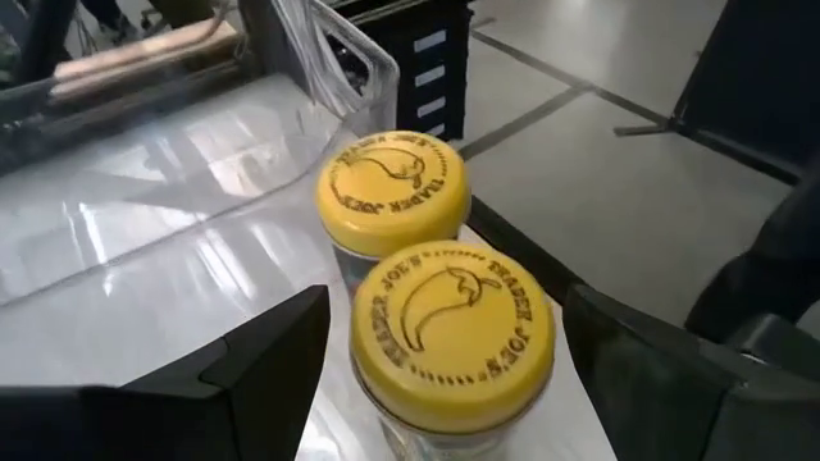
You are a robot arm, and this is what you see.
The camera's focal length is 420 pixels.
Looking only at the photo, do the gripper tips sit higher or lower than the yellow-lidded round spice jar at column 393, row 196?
The gripper tips are lower in the photo.

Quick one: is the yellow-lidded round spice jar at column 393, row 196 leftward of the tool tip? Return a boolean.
true

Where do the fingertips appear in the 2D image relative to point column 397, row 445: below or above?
The fingertips appear above point column 397, row 445 in the 2D image.

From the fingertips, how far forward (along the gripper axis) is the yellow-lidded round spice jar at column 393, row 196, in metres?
I'd say 0.034 metres.

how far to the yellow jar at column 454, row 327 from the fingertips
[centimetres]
It's 1.9 centimetres.

